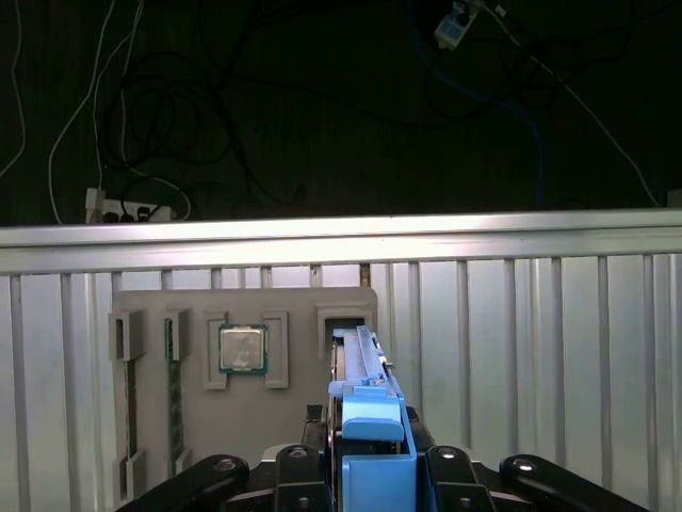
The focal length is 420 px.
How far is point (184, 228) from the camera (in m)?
0.337
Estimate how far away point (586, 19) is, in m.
1.191
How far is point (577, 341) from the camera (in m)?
0.352
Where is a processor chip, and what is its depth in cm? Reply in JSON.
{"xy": [242, 341], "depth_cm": 32.0}
